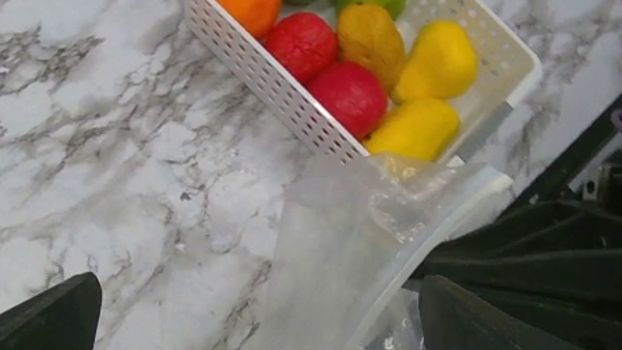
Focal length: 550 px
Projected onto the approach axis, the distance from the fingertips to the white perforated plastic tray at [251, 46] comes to 0.33m.
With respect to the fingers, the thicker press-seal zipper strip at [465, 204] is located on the right.
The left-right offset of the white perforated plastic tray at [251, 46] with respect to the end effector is 0.02m to the left.
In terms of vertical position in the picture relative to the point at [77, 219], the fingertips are further down.
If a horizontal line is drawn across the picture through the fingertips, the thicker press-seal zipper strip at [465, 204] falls above it.
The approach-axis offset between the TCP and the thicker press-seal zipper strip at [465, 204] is 0.07m.
